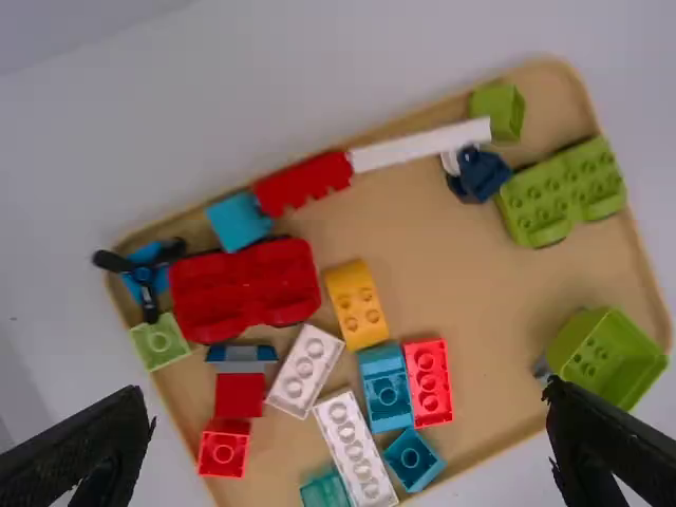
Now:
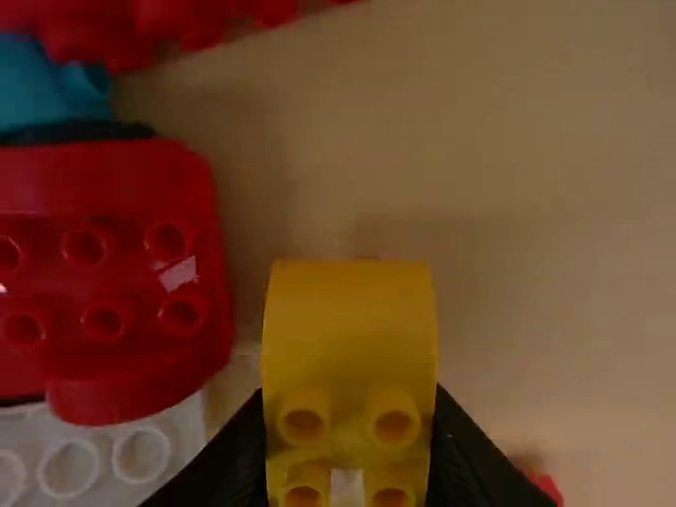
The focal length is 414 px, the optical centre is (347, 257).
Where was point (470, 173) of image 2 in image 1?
[382, 234]
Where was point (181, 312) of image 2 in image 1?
[305, 284]
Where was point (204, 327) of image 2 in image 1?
[312, 288]
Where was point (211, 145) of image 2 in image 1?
[299, 237]
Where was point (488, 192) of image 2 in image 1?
[388, 239]
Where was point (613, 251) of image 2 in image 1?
[432, 251]
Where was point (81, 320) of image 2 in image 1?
[280, 288]
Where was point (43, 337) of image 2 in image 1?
[269, 295]
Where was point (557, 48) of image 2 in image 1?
[398, 195]
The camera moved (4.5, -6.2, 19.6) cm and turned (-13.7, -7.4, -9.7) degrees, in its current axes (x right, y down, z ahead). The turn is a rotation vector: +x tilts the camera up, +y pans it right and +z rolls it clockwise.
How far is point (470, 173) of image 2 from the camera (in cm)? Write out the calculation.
In image 1: (382, 234)
Lens distortion: small
Corrected for the turn = (382, 234) rotated by (13.7, 7.4, 9.7) degrees = (452, 142)
Shift in y = 142 − 173 = -31 px
Pixels from centre = 142 − 257 = -115 px
Depth = (focal length × move down − pixels from centre × move ahead) / shift = (414 × (-6.2) − (-115) × 19.6) / (-31) = (-2566.8 − (-2254)) / (-31) = -312.8 / (-31) = 10.1 cm
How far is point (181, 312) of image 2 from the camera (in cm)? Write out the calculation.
In image 1: (305, 284)
Lens distortion: small
Corrected for the turn = (305, 284) rotated by (13.7, 7.4, 9.7) degrees = (363, 182)
Shift in x = 363 − 181 = 182 px
Pixels from centre = 363 − 347 = 16 px
Depth = (focal length × move right − pixels from centre × move ahead) / shift = (414 × 4.5 − 16 × 19.6) / 182 = (1863 − 313.6) / 182 = 1549.4 / 182 = 8.5 cm
